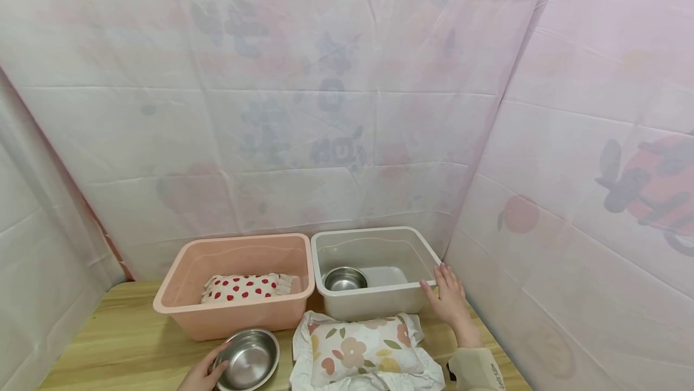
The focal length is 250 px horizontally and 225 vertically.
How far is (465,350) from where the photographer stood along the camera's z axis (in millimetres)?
440

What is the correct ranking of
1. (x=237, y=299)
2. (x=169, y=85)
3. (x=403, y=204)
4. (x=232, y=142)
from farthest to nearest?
(x=403, y=204) > (x=237, y=299) > (x=232, y=142) > (x=169, y=85)

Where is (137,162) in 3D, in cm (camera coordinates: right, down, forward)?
(-43.5, -8.0, 53.6)

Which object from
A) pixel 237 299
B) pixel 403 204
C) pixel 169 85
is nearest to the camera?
pixel 169 85

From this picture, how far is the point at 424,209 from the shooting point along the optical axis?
0.77 m

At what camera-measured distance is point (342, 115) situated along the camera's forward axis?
0.57 meters

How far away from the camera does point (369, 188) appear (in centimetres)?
70.1

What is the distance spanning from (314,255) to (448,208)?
43.6 centimetres

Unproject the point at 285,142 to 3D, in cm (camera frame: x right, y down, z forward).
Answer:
(-12.8, -13.7, 57.6)

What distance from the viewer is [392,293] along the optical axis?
2.106 feet

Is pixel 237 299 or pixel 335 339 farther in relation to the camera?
pixel 237 299

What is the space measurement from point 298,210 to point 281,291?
24.7cm

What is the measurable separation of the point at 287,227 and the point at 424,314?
45.5cm

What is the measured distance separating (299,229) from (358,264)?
337 millimetres

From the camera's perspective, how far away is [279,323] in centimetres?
61.0

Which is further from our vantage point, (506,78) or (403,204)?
(403,204)

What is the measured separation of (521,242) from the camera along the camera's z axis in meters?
0.57

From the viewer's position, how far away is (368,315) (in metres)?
0.64

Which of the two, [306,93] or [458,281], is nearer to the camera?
[306,93]

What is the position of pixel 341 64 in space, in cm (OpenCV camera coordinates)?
(-0.1, -29.3, 50.3)

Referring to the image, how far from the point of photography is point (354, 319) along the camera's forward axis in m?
0.63

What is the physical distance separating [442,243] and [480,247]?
14.4 centimetres

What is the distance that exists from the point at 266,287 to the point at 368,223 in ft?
1.14
